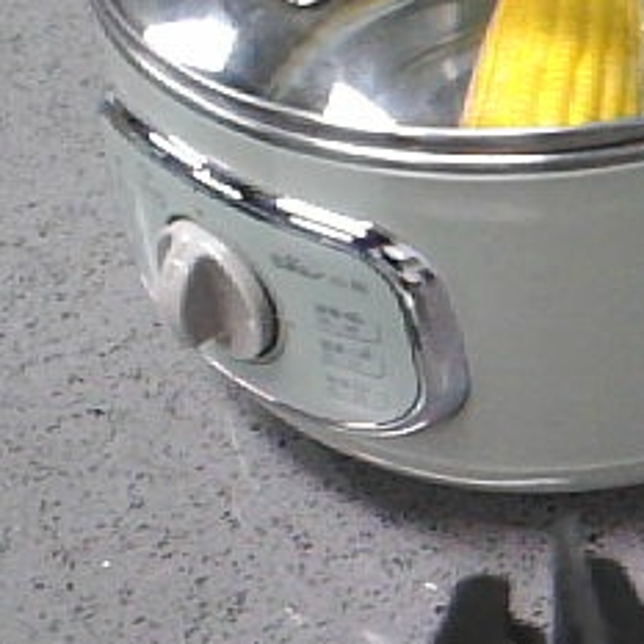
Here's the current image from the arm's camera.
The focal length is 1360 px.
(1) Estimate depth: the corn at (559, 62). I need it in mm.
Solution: 377 mm
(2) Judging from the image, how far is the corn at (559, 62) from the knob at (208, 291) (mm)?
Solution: 118 mm
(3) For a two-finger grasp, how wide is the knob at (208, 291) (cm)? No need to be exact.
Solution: 4 cm
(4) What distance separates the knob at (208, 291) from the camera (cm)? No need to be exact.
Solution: 33 cm
